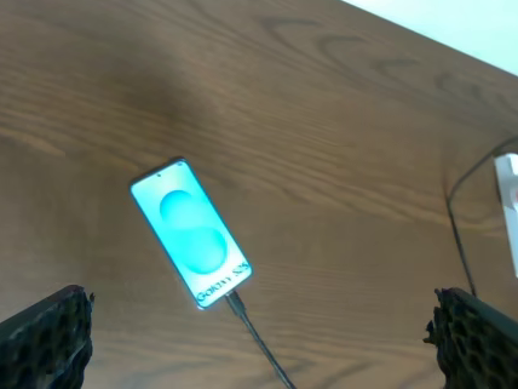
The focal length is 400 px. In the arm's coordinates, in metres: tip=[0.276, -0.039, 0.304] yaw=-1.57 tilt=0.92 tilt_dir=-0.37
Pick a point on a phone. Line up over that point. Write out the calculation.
Phone: at (195, 238)
Where the gripper would land: (113, 322)
Offset right in the picture ≈ 0.069 m
Offset up in the picture ≈ 0.083 m
Picture right, in the arm's axes = (cos(yaw), sin(yaw)) = (cos(-1.57), sin(-1.57)) = (0.001, -1.000)
Picture up, in the arm's axes = (-sin(yaw), cos(yaw)) = (1.000, 0.001)
Move = offset right × picture right + offset up × picture up = 0.069 × (0.001, -1.000) + 0.083 × (1.000, 0.001) = (0.083, -0.069) m
Target = tip + move = (0.276, -0.039) + (0.083, -0.069) = (0.359, -0.108) m
Length of the move = √(0.083² + (-0.069)²) = 0.108 m
Lined up to begin with (within 0.02 m)? 0.108 ≥ 0.02, so no
